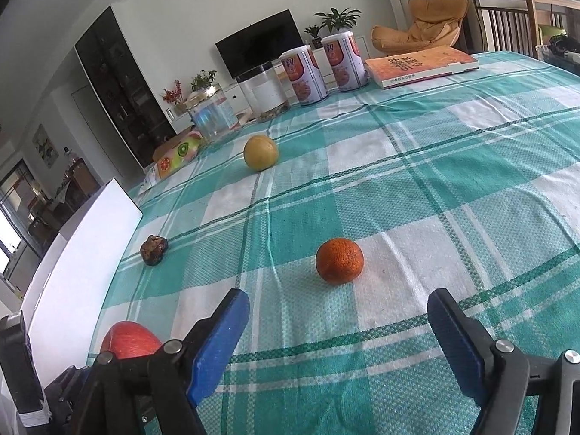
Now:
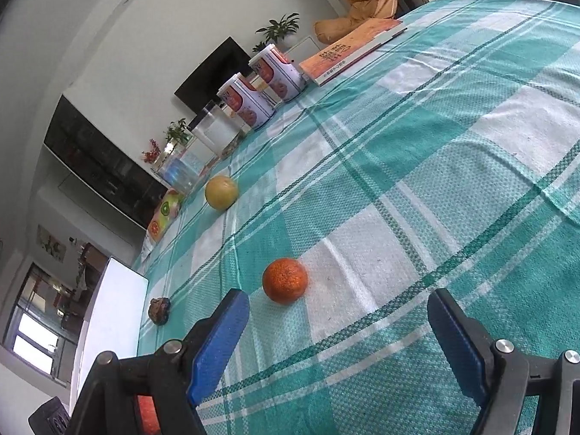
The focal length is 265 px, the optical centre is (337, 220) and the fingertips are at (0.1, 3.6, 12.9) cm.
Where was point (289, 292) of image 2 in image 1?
[347, 274]
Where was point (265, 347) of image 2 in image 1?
[295, 323]
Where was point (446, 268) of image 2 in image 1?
[499, 290]
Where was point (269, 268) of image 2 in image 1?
[330, 244]
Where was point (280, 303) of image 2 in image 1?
[328, 282]
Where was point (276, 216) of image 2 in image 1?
[325, 195]
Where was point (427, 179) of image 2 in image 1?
[490, 211]
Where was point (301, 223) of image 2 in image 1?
[355, 210]
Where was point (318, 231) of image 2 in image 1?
[376, 223]
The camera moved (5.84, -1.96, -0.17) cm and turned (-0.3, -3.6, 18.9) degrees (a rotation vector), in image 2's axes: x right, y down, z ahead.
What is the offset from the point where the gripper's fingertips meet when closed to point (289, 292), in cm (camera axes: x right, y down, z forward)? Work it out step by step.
Same point in image 1: (347, 274)
Lens distortion: small
Corrected for the turn = (347, 274) rotated by (0.3, 3.6, -18.9) degrees = (380, 264)
Shift in x = 380 - 289 = 91 px
Pixels from centre = 380 - 337 = 43 px
Depth = (focal length * move right - pixels from centre * move ahead) / shift = (265 * 5.84 - 43 * (-0.17)) / 91 = (1547.6 - (-7.31)) / 91 = 1554.91 / 91 = 17.1 cm
Right of the camera ~ -3.2 cm
Down from the camera ~ 4.8 cm
Offset = (right, down, depth) - fingertips = (-3.2, 4.8, 17.1) - (0.1, 3.6, 12.9) = (-3.3, 1.2, 4.2) cm
Between the fingers? no
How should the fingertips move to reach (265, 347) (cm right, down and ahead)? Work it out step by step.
Same point in image 1: (295, 323)
Lens distortion: too large to triangulate
Depth ~ 17.2 cm
Right of the camera ~ -5.2 cm
Down from the camera ~ 9.2 cm
Offset = (right, down, depth) - fingertips = (-5.2, 9.2, 17.2) - (0.1, 3.6, 12.9) = (-5.3, 5.6, 4.3) cm
Between the fingers? no
